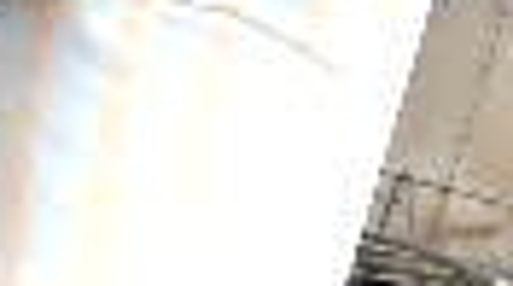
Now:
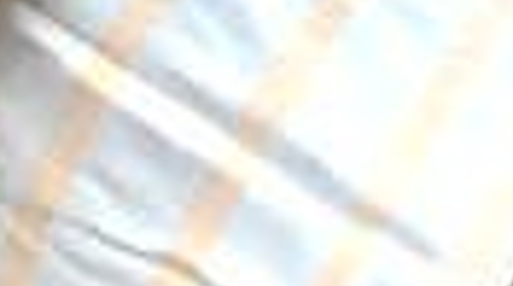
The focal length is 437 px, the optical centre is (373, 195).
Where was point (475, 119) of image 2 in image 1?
out of view
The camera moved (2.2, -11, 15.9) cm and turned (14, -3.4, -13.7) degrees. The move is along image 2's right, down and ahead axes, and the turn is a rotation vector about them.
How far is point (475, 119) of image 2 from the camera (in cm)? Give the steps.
In image 1: out of view, so can't triangulate
Estimated depth ≈ 21.5 cm
